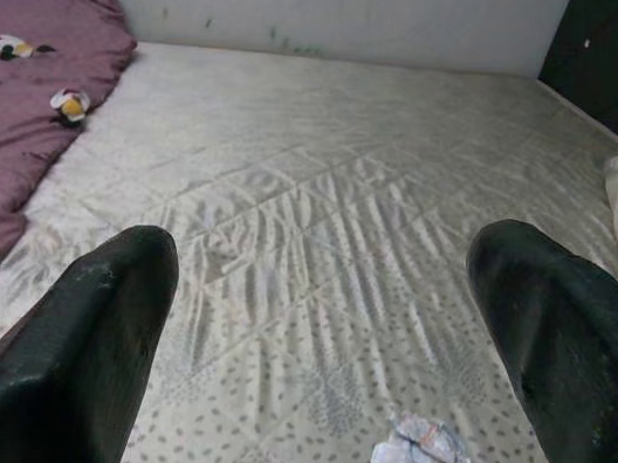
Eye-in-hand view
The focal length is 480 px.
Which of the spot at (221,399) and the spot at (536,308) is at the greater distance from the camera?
The spot at (221,399)
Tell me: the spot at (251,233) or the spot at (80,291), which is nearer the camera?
The spot at (80,291)
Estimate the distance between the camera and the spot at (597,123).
123.9cm
